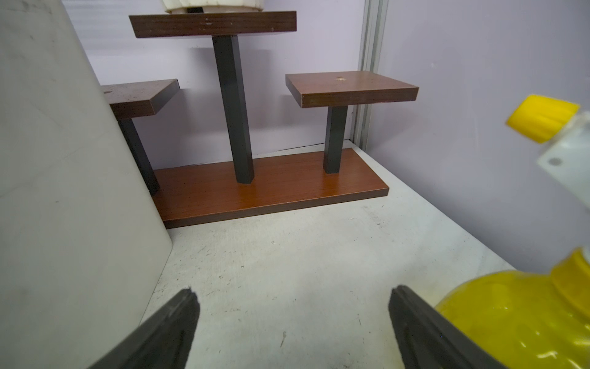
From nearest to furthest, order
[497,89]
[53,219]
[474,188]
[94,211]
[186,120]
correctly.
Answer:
[53,219]
[94,211]
[497,89]
[474,188]
[186,120]

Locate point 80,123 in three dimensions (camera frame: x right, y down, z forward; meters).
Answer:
(-0.158, -0.040, 0.154)

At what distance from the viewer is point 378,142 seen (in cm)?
46.8

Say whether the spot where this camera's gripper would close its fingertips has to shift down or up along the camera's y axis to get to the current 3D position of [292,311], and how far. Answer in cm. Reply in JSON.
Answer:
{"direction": "down", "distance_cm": 7.1}

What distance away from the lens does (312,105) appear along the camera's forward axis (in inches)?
9.92

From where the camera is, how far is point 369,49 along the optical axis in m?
0.419

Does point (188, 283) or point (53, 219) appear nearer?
point (53, 219)

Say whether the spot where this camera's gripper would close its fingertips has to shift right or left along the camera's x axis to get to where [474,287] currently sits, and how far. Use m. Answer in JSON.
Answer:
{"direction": "right", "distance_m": 0.113}

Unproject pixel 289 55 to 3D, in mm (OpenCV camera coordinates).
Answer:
(-4, -222, 393)

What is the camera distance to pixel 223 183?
14.28 inches

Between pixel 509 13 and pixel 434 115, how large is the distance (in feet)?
0.418

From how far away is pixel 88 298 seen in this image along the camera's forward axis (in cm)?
14.8

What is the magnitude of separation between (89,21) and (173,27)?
0.241 metres

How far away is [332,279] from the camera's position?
0.233 metres

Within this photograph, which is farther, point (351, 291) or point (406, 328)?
point (351, 291)

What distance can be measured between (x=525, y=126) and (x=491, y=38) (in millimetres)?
252

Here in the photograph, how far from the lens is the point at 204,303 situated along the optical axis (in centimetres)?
21.4

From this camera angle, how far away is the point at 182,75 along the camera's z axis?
0.360 metres

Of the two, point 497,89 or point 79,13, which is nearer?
point 497,89

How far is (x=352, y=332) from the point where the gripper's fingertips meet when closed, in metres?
0.136

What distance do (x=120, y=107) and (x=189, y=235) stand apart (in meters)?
0.165

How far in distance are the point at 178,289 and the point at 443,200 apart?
394mm

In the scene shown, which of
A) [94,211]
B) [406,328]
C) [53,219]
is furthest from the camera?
[94,211]

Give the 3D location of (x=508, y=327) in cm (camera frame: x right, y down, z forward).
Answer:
(10.7, 6.7, 10.1)

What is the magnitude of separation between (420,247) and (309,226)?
0.146m

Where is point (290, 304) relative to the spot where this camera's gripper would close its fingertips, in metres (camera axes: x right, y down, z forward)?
(-0.001, 0.068, 0.116)

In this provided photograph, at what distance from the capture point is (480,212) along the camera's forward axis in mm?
285
